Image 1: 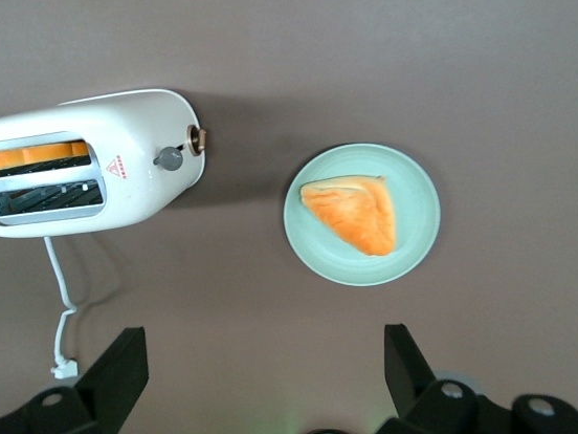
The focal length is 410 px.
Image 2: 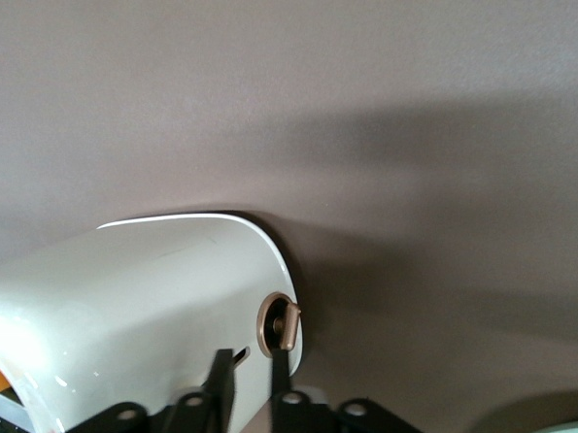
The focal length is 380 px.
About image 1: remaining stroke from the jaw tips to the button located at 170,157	10.1 in
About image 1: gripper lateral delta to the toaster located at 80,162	Left: 8.3 in
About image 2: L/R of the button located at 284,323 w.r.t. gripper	Right
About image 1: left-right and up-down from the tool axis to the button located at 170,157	Left: 4.6 in; up: 1.8 in
